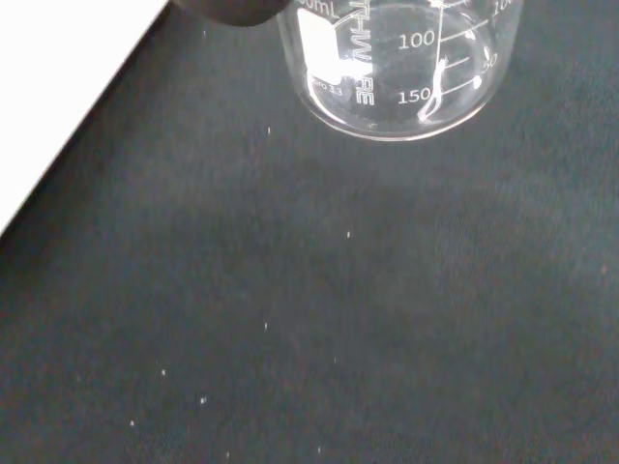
* **point (x=130, y=273) depth from viewpoint:** 19.6 cm
* **point (x=186, y=168)–point (x=362, y=323) distance:** 9.1 cm
* **closest between point (x=362, y=323) and point (x=191, y=205):** point (x=362, y=323)
* **spatial distance point (x=156, y=69) to point (x=122, y=383):** 13.9 cm
* **real distance point (x=471, y=331) to point (x=130, y=273):** 11.0 cm
* **point (x=156, y=69) observed depth:** 25.3 cm
